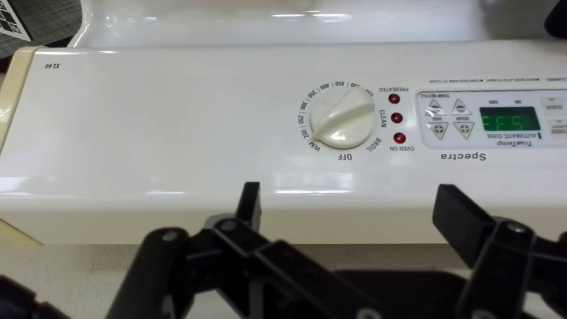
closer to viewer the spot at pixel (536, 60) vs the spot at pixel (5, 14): spot at pixel (536, 60)
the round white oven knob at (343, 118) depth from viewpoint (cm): 25.2
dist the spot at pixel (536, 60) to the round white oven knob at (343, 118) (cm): 18.3
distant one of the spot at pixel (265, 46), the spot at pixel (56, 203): spot at pixel (265, 46)
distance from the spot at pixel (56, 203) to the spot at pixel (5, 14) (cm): 49.2
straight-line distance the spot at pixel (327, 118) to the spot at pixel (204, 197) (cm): 11.2
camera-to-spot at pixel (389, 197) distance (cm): 24.5
